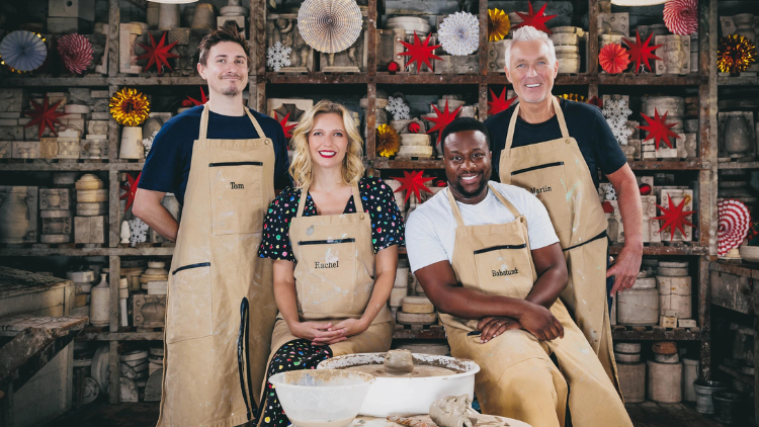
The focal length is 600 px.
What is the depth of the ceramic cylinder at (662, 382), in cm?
407.4
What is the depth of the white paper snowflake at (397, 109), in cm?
425.8
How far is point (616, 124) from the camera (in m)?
4.117
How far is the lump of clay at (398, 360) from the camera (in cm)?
170.2
